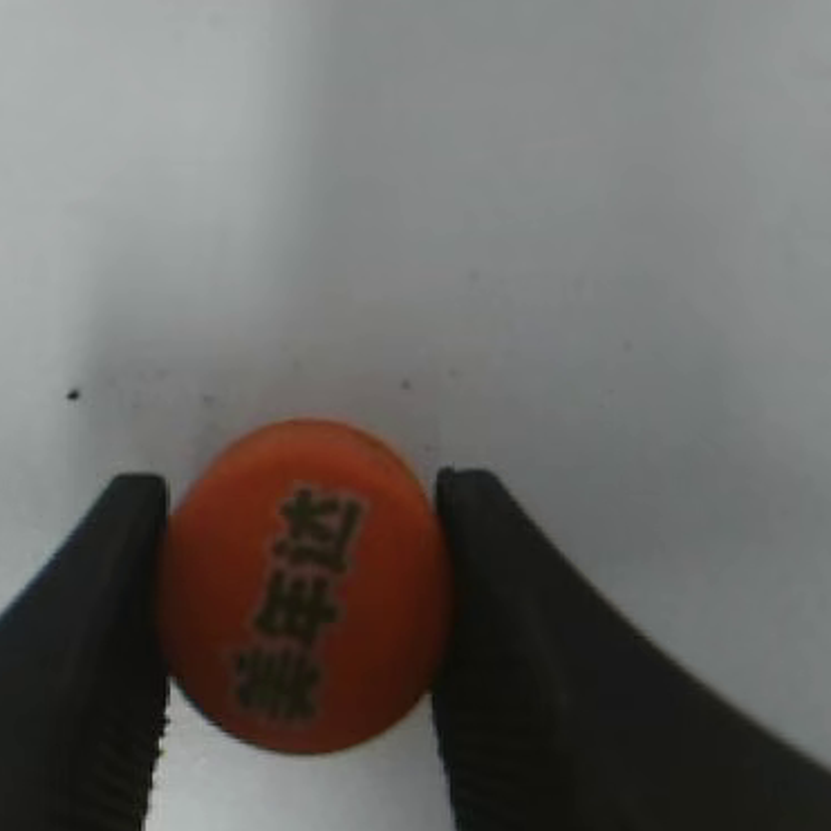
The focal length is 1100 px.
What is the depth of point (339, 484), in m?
0.098
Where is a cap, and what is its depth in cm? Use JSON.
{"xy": [305, 585], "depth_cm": 9.7}
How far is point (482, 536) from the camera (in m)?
0.101
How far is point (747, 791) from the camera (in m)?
0.065
